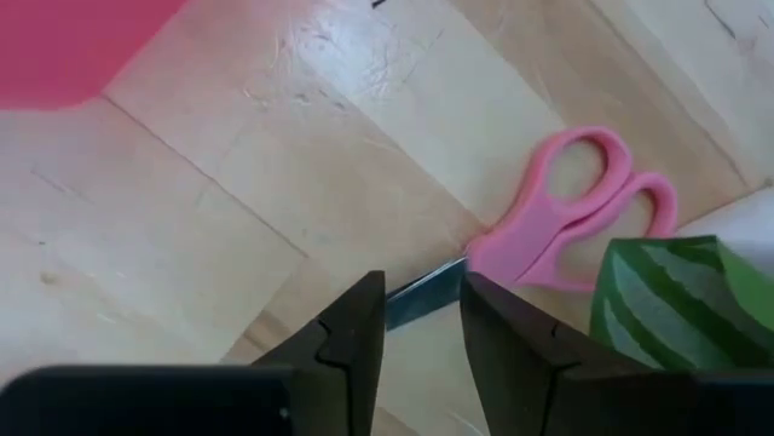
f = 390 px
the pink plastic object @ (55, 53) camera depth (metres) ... 0.103
